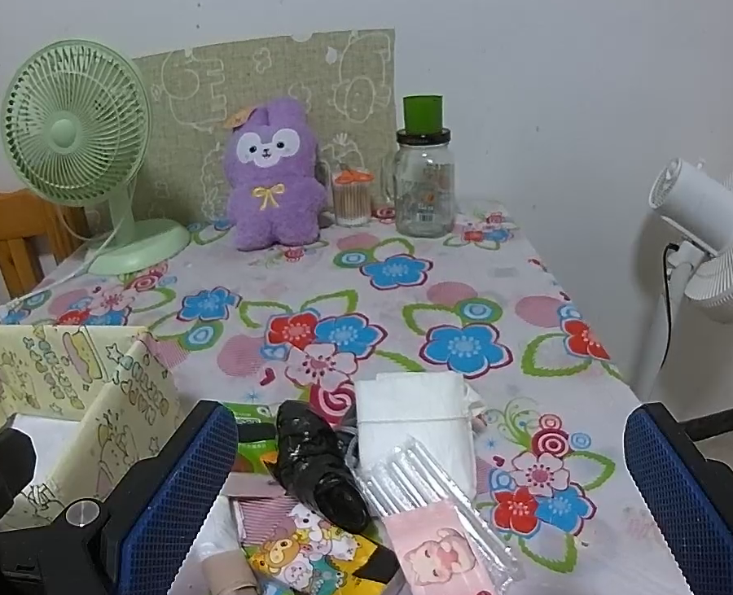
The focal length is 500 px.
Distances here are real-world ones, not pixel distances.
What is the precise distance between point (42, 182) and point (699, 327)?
1.234 m

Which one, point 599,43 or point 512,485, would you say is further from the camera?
point 599,43

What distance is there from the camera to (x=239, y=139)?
0.674 meters

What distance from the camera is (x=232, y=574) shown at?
233mm

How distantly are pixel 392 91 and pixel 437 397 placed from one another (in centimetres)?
55.2

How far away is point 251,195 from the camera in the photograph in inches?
25.67

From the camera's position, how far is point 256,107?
0.702 metres

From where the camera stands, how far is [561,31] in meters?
0.657

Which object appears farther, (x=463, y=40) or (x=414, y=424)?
(x=463, y=40)

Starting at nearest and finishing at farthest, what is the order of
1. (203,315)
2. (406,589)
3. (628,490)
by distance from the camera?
1. (406,589)
2. (628,490)
3. (203,315)

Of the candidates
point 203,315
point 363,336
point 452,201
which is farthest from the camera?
point 452,201

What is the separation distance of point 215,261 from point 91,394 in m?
0.336

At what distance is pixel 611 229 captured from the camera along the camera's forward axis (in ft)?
2.679

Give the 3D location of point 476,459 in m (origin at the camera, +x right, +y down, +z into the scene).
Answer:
(0.072, 0.109, 0.319)

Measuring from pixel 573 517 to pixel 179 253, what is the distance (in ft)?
1.998

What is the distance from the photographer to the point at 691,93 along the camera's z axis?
691 millimetres

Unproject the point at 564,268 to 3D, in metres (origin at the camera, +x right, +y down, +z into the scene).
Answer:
(0.353, -0.051, 0.852)

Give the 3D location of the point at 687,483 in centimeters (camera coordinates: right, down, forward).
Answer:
(5.7, 3.6, 7.4)

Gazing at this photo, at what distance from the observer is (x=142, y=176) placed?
76.5cm

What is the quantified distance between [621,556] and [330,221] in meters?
0.605

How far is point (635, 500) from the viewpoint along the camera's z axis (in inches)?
10.52

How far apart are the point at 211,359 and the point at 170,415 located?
12.5 cm

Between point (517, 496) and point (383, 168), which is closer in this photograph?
point (517, 496)
